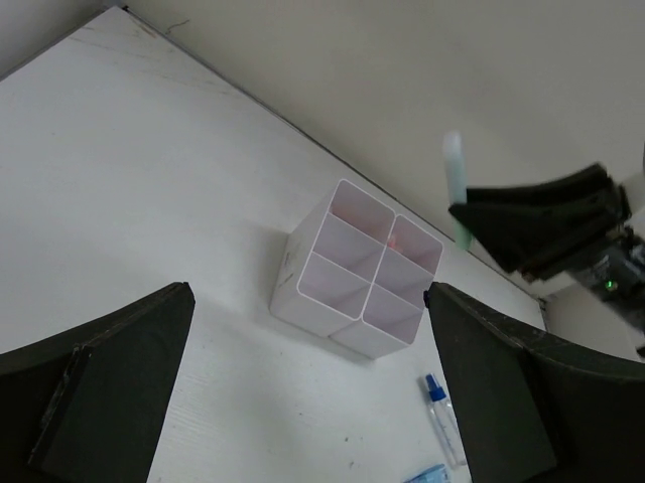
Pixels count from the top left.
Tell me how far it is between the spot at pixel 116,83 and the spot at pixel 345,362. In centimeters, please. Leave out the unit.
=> 49.5
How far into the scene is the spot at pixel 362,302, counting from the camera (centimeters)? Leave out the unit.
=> 49.8
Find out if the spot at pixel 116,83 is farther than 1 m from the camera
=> no
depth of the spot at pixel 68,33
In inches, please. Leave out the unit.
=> 21.3
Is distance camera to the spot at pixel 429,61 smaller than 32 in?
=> yes
